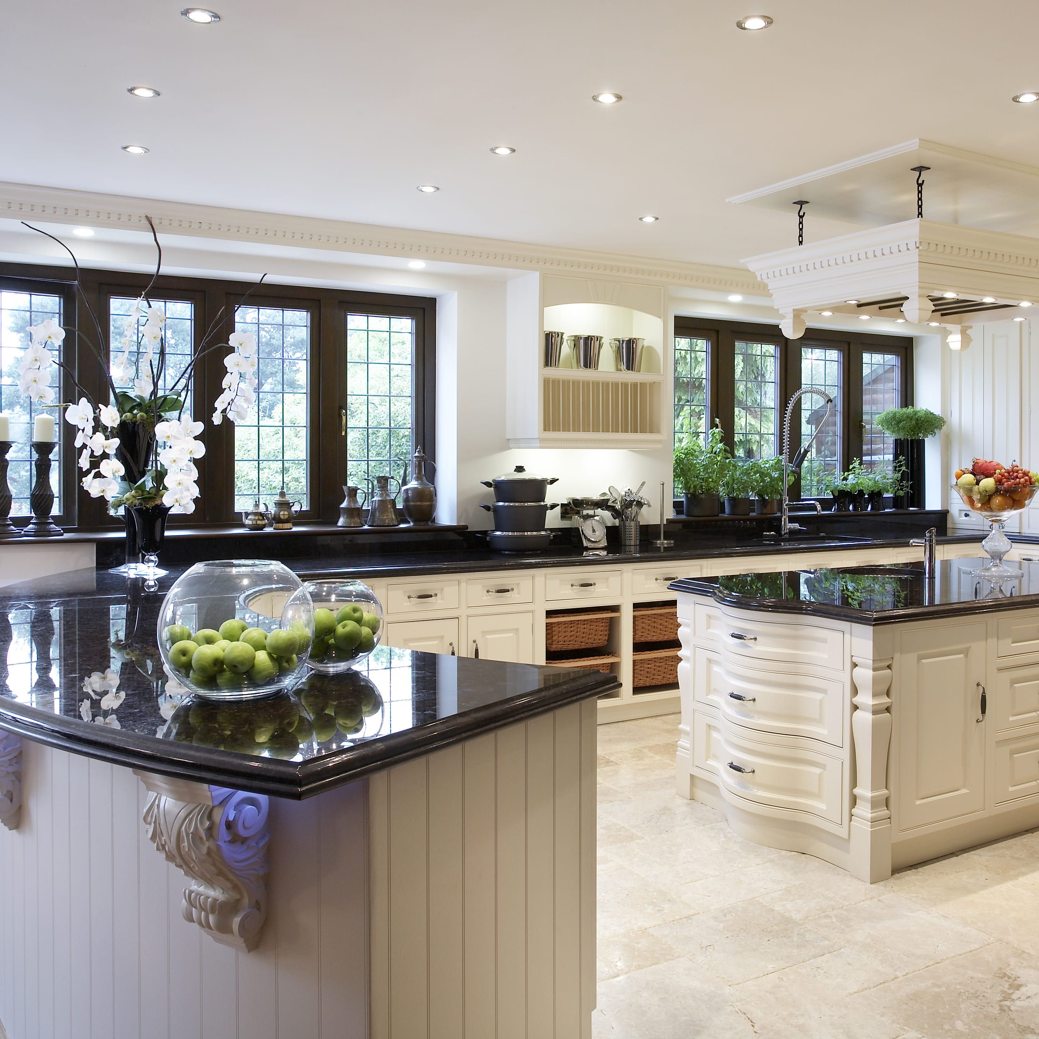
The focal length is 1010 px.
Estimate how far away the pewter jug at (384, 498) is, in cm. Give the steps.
Endpoints: (383, 475), (383, 526)
Real size ~ 27.0 cm
Apparent size = 526 - 475 = 51 px
Depth = focal length * real size / apparent size = 1010 * 27.0 / 51 = 534.7 cm
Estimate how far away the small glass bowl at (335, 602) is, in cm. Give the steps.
Endpoints: (344, 580), (344, 671)
Real size ~ 17.5 cm
Apparent size = 671 - 580 = 91 px
Depth = focal length * real size / apparent size = 1010 * 17.5 / 91 = 194.2 cm
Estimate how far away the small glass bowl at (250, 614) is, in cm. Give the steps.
Endpoints: (156, 620), (313, 620)
Real size ~ 27.1 cm
Apparent size = 313 - 156 = 157 px
Depth = focal length * real size / apparent size = 1010 * 27.1 / 157 = 174.3 cm
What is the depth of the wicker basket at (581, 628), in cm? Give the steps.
Endpoints: (545, 632), (611, 628)
Real size ~ 34.4 cm
Apparent size = sqrt((611 - 545)**2 + (632 - 628)**2) = 66 px
Depth = focal length * real size / apparent size = 1010 * 34.4 / 66 = 526.4 cm
